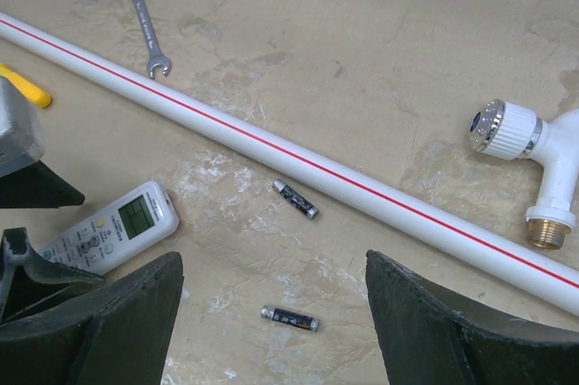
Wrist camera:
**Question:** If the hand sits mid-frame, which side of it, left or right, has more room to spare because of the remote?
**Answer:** Right

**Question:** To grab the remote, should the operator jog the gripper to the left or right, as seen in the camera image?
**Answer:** Left

